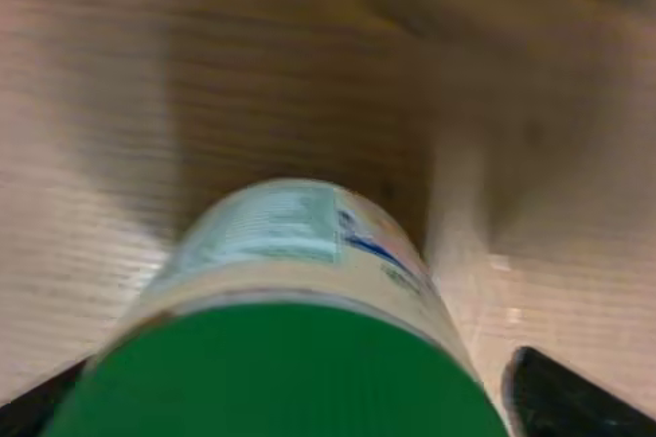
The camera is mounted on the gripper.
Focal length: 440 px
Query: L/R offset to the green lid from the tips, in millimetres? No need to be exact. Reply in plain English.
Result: In the left-right direction, the green lid is displaced from the claw by 4 mm to the left.
